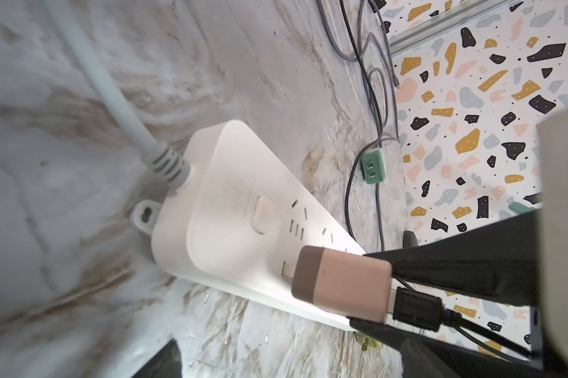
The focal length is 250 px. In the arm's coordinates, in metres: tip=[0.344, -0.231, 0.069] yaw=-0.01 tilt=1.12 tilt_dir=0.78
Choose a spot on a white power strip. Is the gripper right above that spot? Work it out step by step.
White power strip: at (237, 222)
Spot straight below the gripper: (200, 333)
Error right in the image ≈ -0.008 m (measured in the arm's xy plane; from this camera angle, the point appears right of the landing spot)
Error up in the image ≈ 0.050 m
Image right, in the arm's axes = (cos(yaw), sin(yaw)) = (cos(-0.01), sin(-0.01)) = (1.000, -0.010)
Image up, in the arm's axes = (-sin(yaw), cos(yaw)) = (0.010, 1.000)
Move = error right × image right + error up × image up = -0.008 × (1.000, -0.010) + 0.050 × (0.010, 1.000) = (-0.007, 0.050) m
Goal = tip + move = (0.344, -0.231) + (-0.007, 0.050) = (0.337, -0.181) m
Length of the move = √((-0.007)² + 0.050²) = 0.050 m
Lined up (within 0.02 m)? 0.050 ≥ 0.02, so no
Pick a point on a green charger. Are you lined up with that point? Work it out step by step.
Green charger: at (371, 159)
Spot straight below the gripper: (200, 333)
Error right in the image ≈ 0.244 m
Error up in the image ≈ 0.174 m
Image right, in the arm's axes = (cos(yaw), sin(yaw)) = (cos(-0.01), sin(-0.01)) = (1.000, -0.010)
Image up, in the arm's axes = (-sin(yaw), cos(yaw)) = (0.010, 1.000)
Move = error right × image right + error up × image up = 0.244 × (1.000, -0.010) + 0.174 × (0.010, 1.000) = (0.246, 0.172) m
Goal = tip + move = (0.344, -0.231) + (0.246, 0.172) = (0.590, -0.059) m
Length of the move = √(0.246² + 0.172²) = 0.300 m
Lined up (within 0.02 m)? 0.300 ≥ 0.02, so no
